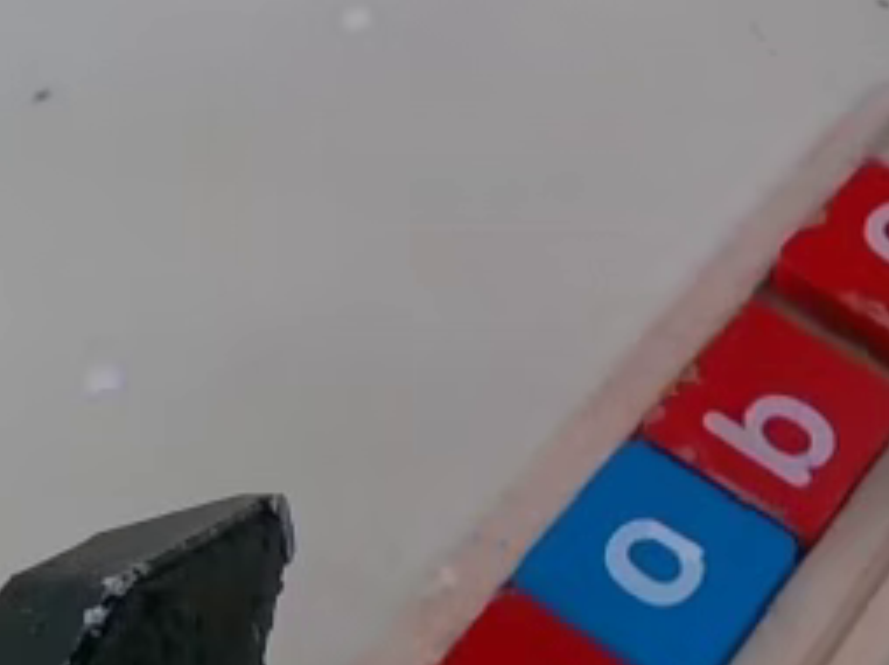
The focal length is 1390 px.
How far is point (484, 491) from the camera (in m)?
0.21
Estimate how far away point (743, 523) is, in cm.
19.8
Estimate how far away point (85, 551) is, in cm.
8.5
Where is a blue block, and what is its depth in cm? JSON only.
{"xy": [656, 561], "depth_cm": 19.4}
